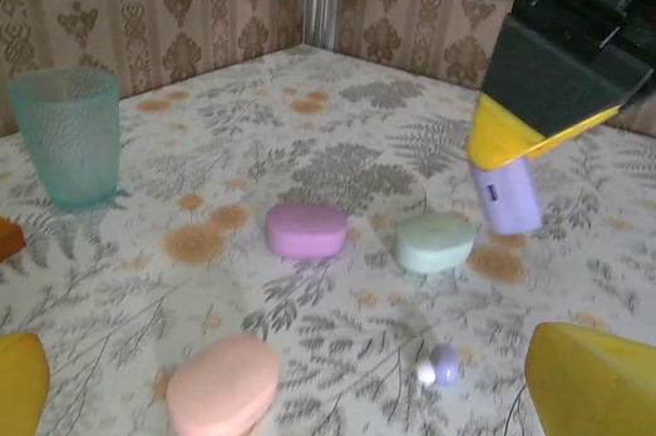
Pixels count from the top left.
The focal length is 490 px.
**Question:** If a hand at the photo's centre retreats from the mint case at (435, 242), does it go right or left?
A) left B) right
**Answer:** A

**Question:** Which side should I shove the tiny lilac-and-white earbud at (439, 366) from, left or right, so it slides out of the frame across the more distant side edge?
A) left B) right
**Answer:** B

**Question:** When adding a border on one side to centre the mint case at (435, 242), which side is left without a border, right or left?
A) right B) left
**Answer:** B

